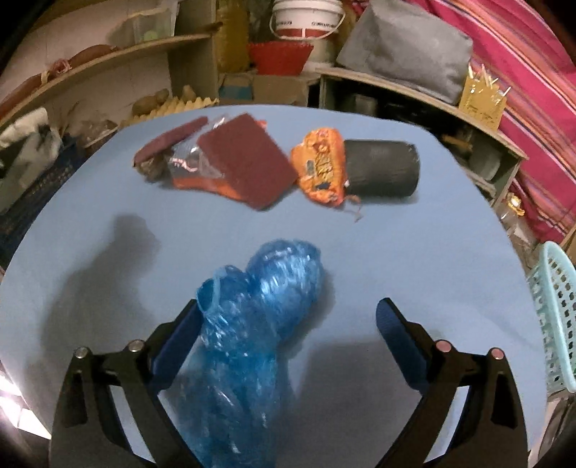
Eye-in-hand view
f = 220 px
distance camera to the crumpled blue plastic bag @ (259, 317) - 10 cm.
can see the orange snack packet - Yep.
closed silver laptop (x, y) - Not found.
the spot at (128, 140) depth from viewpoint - 33 cm.
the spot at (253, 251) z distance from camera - 16 cm.
